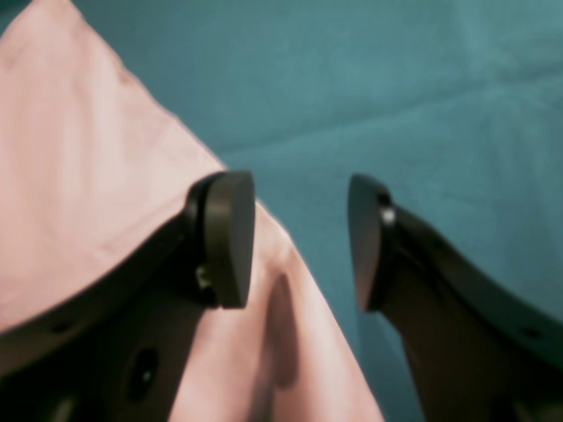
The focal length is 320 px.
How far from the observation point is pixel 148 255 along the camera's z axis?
0.256 feet

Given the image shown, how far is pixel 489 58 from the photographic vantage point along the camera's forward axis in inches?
8.19

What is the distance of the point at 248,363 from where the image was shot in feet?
0.61

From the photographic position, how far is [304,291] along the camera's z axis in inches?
7.35

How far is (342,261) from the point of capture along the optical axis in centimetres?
19.5

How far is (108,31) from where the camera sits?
0.25 metres

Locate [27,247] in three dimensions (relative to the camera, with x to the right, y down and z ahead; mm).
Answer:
(-167, 24, 221)

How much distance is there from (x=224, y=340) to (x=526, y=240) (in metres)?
0.19

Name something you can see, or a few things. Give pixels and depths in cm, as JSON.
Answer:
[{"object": "T-shirt", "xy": [40, 176], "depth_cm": 23.2}]

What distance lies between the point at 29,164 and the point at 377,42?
0.26 meters

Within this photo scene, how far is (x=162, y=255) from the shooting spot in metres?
0.08

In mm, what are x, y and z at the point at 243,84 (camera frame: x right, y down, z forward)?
(-26, -90, 229)

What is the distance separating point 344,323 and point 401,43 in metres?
0.19

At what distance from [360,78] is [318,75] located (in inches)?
1.15

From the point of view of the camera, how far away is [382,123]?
211 mm
